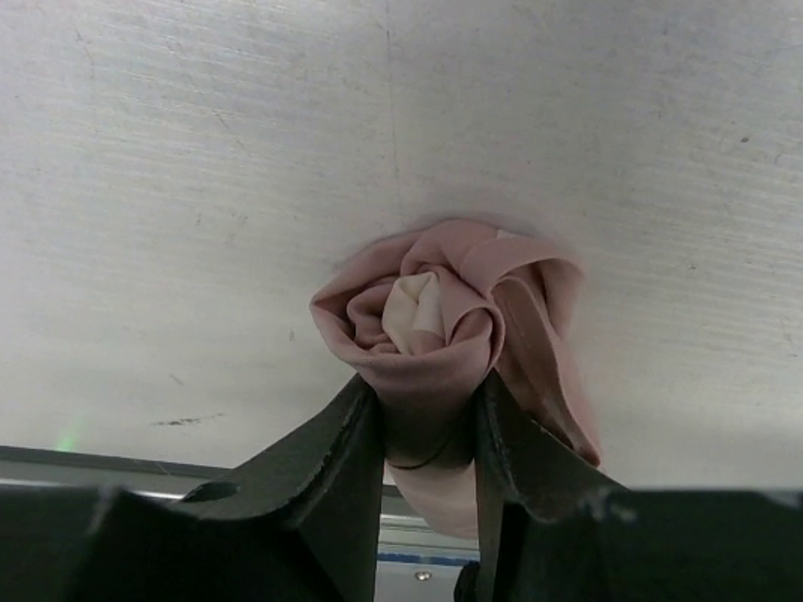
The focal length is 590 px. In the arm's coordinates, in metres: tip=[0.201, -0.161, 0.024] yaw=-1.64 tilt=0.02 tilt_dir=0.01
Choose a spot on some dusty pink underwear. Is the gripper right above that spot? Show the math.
Dusty pink underwear: at (445, 308)
Spot straight below the gripper: (434, 374)
Offset right in the picture ≈ 0.003 m
Offset up in the picture ≈ 0.028 m
Picture right, in the arm's axes = (cos(yaw), sin(yaw)) = (cos(-1.64), sin(-1.64)) = (-0.069, -0.998)
Picture up, in the arm's axes = (-sin(yaw), cos(yaw)) = (0.998, -0.069)
Move = offset right * picture right + offset up * picture up = 0.003 * (-0.069, -0.998) + 0.028 * (0.998, -0.069) = (0.028, -0.005) m
Goal = tip + move = (0.201, -0.161) + (0.028, -0.005) = (0.229, -0.166) m
Distance to move = sqrt(0.028^2 + (-0.005)^2) = 0.028 m
Lined up (within 0.02 m)? 0.028 >= 0.02, so no
